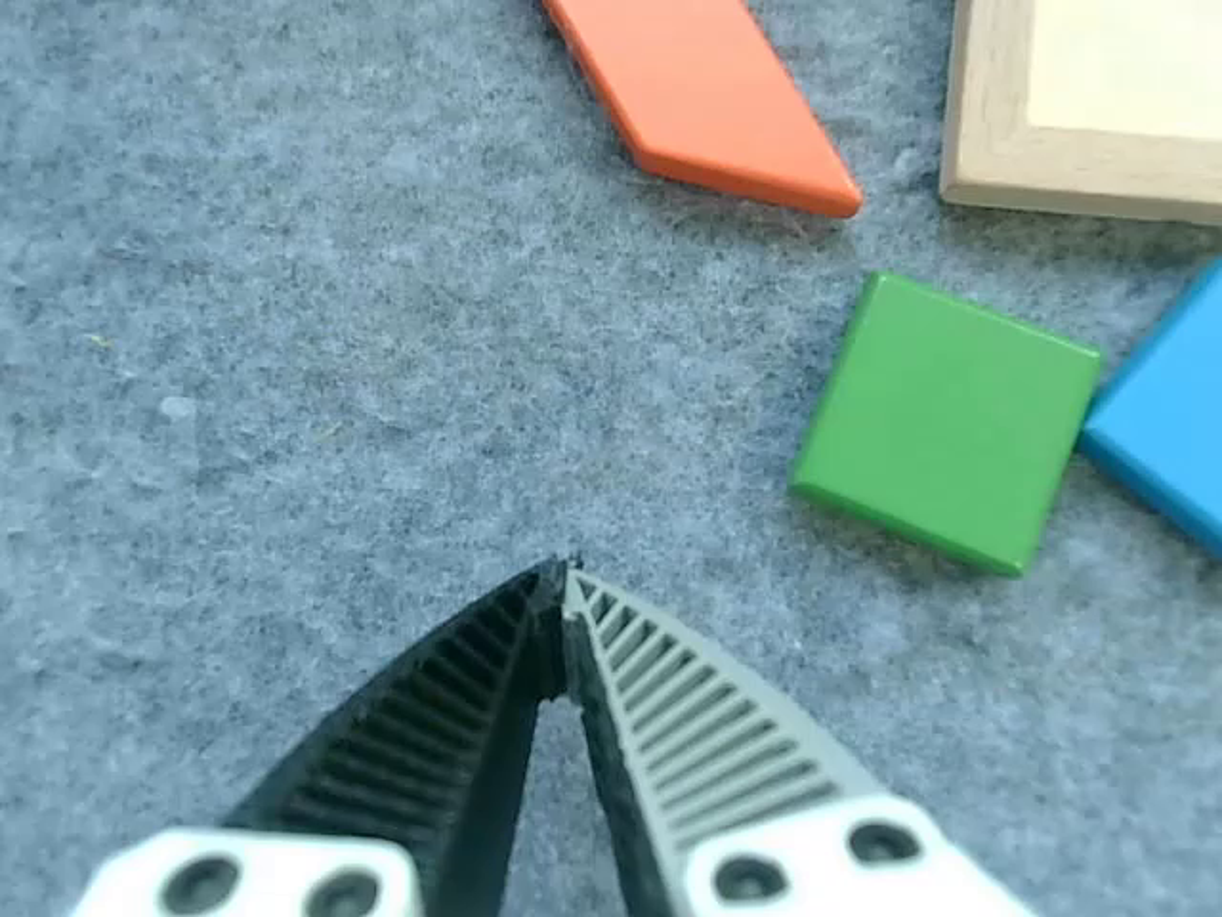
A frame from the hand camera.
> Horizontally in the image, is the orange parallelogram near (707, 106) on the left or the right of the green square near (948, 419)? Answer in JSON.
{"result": "left"}
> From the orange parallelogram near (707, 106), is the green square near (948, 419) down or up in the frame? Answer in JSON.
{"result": "down"}
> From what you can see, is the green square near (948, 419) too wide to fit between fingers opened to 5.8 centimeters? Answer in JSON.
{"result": false}
